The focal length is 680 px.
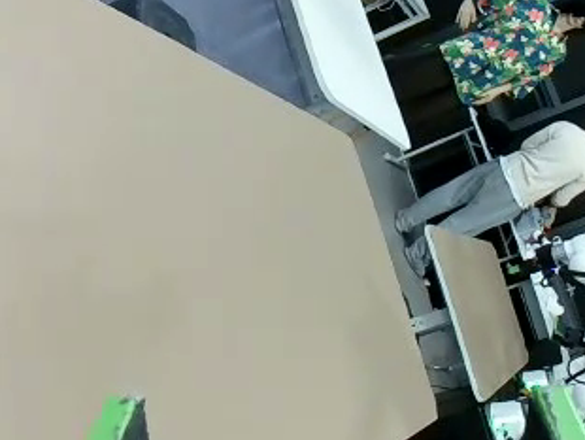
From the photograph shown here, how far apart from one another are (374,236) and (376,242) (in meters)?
0.01

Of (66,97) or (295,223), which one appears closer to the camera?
(66,97)

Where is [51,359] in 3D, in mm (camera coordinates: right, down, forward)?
(-187, 107, 501)

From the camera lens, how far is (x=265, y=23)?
3.13 meters

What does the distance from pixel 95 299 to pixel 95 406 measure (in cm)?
9.4

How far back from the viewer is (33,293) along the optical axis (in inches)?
19.99

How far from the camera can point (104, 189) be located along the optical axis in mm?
629

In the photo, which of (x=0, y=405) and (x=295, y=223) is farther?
(x=295, y=223)

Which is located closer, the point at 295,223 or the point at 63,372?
the point at 63,372

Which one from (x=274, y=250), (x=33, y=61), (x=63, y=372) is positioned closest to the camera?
(x=63, y=372)

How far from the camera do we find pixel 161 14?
1.83 m

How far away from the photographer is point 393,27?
3947mm

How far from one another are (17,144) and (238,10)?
102.32 inches

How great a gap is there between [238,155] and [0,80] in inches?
15.45

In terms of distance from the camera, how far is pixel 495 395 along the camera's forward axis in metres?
2.23

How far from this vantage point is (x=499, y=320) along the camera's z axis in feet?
8.20

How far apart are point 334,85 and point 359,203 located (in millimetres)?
305

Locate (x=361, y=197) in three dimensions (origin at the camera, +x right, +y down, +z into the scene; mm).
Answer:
(129, -43, 1289)

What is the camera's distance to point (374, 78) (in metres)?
1.77

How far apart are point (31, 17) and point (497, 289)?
2.38 m

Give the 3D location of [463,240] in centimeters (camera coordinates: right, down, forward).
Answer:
(61.7, 7.6, 242.8)

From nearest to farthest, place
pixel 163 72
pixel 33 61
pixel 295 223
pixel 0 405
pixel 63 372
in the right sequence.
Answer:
pixel 0 405 < pixel 63 372 < pixel 33 61 < pixel 163 72 < pixel 295 223

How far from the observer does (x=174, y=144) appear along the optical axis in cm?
76.4
